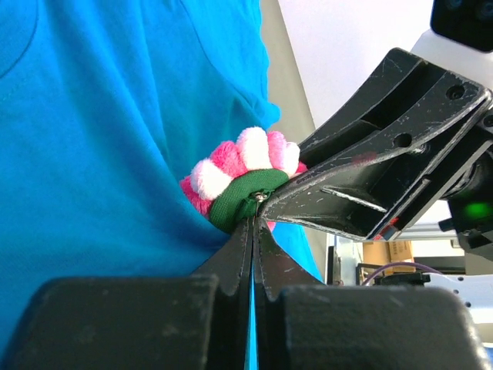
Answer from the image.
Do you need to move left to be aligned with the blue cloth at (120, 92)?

Yep.

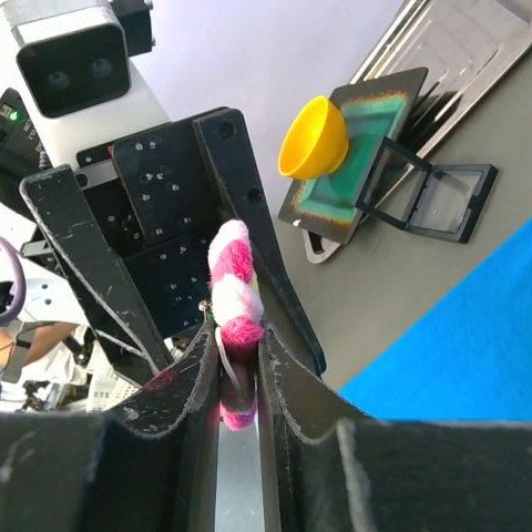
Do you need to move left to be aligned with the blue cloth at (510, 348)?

Nope.

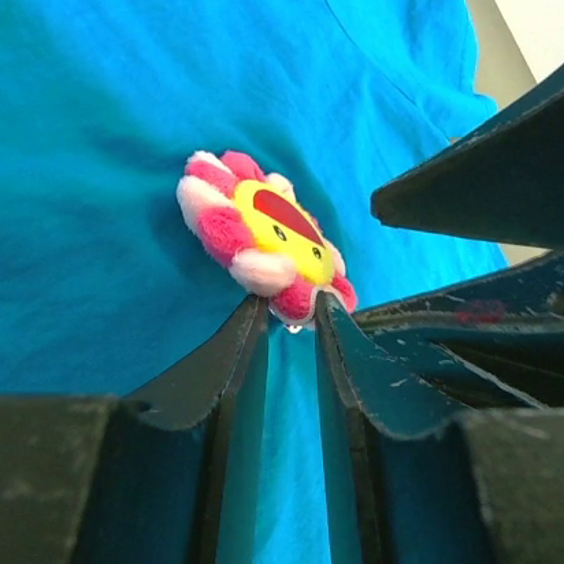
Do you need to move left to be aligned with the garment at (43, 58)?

Yep.

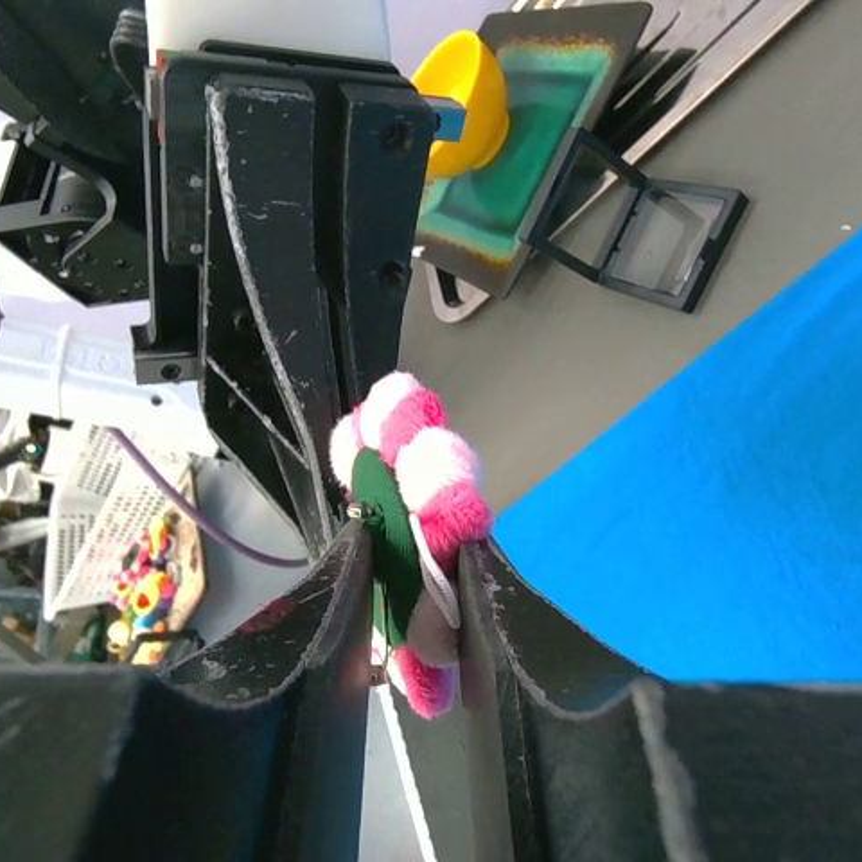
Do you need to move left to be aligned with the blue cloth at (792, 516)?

Nope.

